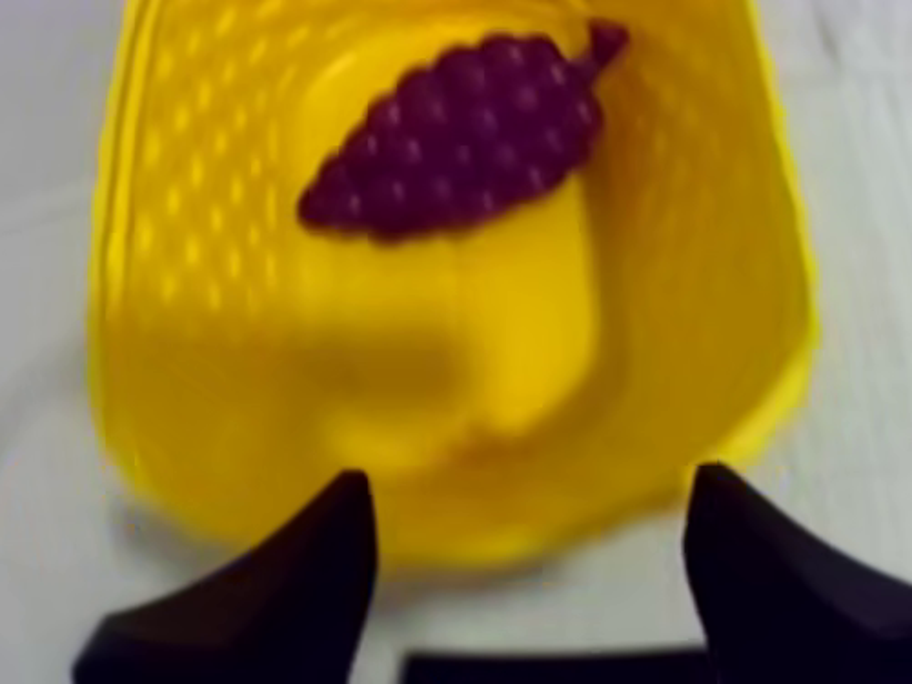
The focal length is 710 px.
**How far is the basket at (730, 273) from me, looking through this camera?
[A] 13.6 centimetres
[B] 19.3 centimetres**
B

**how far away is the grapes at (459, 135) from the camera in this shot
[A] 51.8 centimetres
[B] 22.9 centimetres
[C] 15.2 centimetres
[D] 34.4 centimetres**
B

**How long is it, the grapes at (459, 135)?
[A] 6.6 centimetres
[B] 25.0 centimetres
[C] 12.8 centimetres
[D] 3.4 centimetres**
C

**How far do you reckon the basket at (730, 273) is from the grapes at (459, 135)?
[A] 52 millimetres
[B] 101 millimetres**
B

